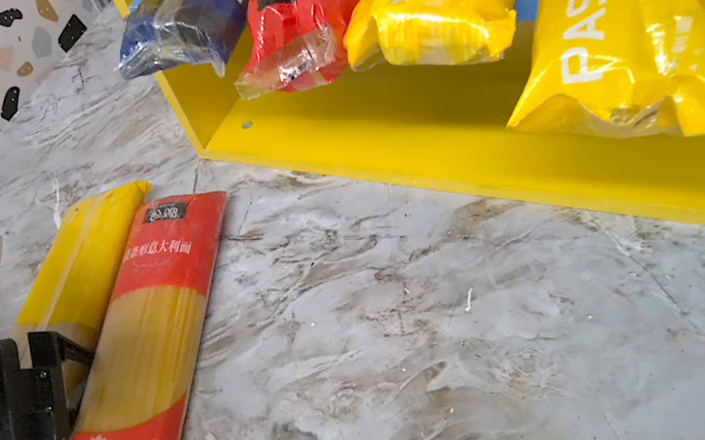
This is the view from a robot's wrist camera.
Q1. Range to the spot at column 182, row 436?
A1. 0.346 m

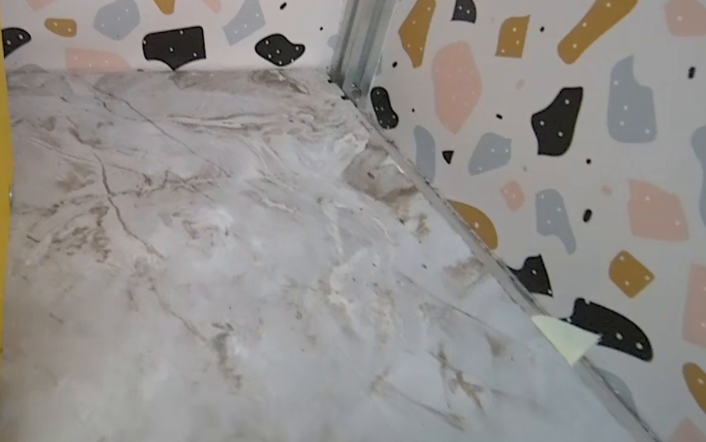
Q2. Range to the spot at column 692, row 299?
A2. 0.354 m

